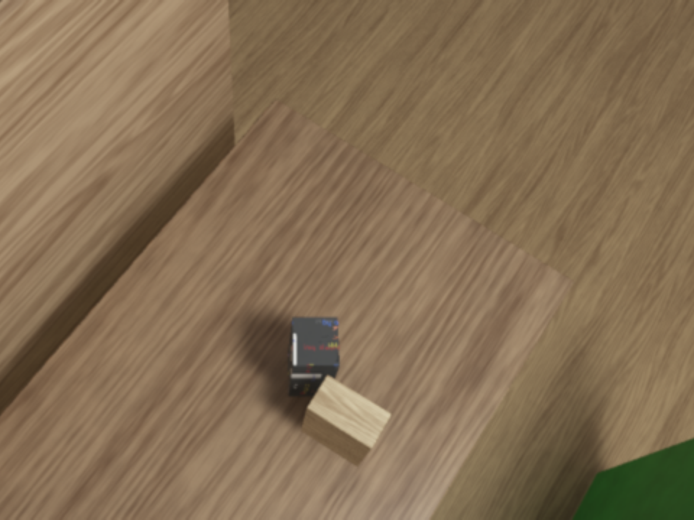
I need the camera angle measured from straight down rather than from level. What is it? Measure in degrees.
about 24 deg

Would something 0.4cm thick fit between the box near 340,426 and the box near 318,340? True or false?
true

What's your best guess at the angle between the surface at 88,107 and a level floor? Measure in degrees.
about 90 deg

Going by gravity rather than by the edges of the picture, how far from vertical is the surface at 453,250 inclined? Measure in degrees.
about 90 deg

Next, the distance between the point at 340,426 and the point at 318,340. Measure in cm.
about 11.1cm

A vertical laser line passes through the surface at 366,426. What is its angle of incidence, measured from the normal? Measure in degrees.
about 0 deg

